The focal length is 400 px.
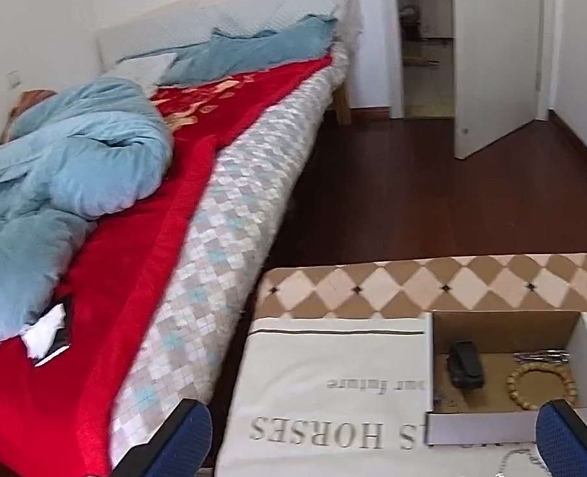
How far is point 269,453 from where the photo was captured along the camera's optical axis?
14.69 inches

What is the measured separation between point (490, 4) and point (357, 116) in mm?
1055

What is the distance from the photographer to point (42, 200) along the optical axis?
770 millimetres

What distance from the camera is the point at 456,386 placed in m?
0.380

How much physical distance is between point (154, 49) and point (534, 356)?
243.0 centimetres

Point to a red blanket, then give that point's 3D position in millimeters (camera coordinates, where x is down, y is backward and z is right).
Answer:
[123, 274], at (50, -595, -274)

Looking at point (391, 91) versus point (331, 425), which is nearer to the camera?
point (331, 425)

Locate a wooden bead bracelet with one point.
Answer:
(540, 384)

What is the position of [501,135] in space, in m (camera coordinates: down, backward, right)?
(-0.565, -1.806, 1.043)

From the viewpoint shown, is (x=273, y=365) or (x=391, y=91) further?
(x=391, y=91)

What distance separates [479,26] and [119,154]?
1.476 metres

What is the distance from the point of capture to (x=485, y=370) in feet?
1.272

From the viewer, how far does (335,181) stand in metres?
1.728

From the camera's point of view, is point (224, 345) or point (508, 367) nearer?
point (508, 367)

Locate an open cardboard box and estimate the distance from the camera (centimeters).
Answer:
(482, 426), 29.8 centimeters

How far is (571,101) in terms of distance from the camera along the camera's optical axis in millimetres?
1616

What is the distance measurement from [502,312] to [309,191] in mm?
1361

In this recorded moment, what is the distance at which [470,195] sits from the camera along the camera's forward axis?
4.773 ft

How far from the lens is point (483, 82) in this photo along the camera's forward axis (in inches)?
61.30

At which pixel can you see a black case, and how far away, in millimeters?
[464, 362], 349 millimeters

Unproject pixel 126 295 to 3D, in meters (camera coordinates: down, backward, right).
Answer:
(0.076, -0.553, -0.253)
